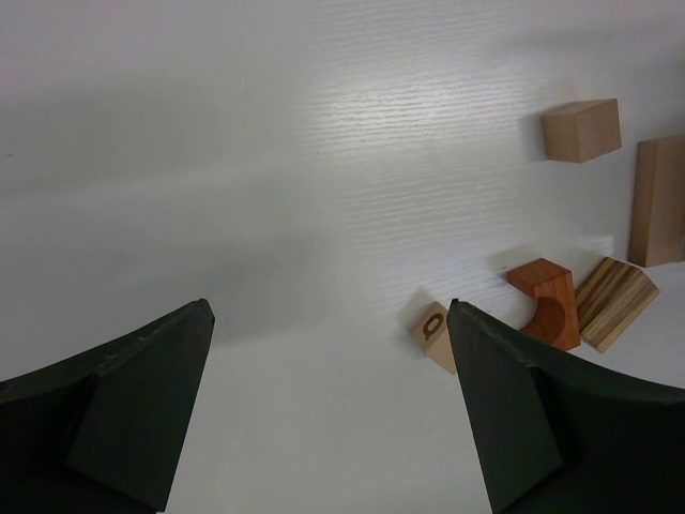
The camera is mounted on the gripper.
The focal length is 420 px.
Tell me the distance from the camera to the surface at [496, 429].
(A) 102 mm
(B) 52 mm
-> (A) 102 mm
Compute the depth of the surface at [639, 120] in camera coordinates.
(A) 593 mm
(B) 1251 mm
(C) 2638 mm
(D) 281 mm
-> (D) 281 mm
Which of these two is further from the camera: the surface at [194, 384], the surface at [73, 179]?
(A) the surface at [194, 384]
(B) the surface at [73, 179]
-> (B) the surface at [73, 179]
